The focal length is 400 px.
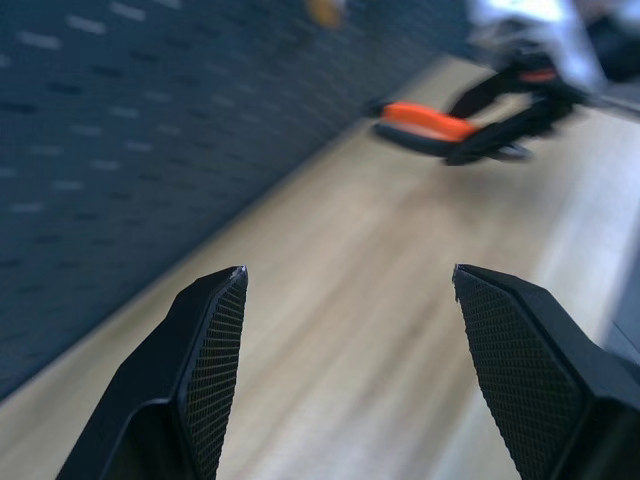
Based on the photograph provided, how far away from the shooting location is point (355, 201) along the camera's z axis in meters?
0.37

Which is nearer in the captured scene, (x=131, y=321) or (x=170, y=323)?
(x=170, y=323)

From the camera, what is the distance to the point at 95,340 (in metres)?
0.28

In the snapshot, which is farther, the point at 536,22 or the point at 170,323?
the point at 536,22

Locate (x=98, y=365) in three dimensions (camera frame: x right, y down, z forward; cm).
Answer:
(-15.2, 8.5, 26.9)

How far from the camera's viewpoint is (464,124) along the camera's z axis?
31.9 centimetres

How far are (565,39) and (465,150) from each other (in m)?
0.09

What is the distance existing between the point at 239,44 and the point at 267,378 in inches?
8.94

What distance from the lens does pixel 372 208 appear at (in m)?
0.36

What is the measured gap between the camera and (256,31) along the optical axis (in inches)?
10.84

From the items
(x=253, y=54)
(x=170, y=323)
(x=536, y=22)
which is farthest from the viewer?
(x=253, y=54)

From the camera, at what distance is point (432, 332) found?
27.8 cm

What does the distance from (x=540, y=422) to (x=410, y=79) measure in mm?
503

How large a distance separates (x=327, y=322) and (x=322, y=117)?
209 mm

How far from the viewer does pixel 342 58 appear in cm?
37.1

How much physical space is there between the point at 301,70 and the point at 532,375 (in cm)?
31.9

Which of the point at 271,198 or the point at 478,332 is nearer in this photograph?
the point at 478,332

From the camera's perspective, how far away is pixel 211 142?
294 millimetres

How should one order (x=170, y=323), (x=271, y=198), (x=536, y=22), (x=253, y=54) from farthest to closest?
(x=271, y=198) > (x=253, y=54) > (x=536, y=22) > (x=170, y=323)

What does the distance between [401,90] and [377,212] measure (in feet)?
0.72

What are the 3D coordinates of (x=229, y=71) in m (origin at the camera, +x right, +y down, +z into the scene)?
(-0.063, -0.119, 0.275)

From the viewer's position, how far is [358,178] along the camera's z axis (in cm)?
39.1

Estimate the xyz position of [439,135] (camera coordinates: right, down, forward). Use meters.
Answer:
(0.099, -0.088, 0.325)
